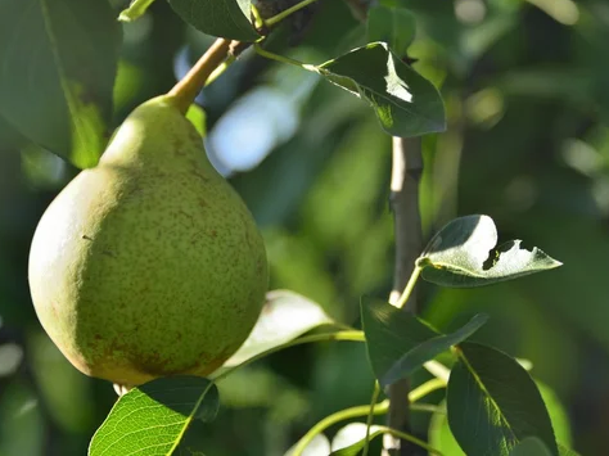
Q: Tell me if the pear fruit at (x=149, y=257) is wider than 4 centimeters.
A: Yep
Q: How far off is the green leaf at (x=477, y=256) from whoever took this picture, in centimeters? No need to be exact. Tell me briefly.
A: The depth of the green leaf at (x=477, y=256) is 51 centimeters.
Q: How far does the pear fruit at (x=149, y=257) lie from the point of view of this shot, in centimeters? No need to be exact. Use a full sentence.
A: The pear fruit at (x=149, y=257) is at a depth of 52 centimeters.
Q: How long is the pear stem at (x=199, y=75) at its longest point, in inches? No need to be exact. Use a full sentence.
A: Lengthwise, the pear stem at (x=199, y=75) comes in at around 1 inch.
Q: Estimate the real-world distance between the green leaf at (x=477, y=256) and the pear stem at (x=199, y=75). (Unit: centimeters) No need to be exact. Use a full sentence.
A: The straight-line distance between the green leaf at (x=477, y=256) and the pear stem at (x=199, y=75) is 13 centimeters.
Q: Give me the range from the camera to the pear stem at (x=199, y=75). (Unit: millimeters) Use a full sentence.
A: Measured from the camera, the pear stem at (x=199, y=75) is 592 millimeters away.
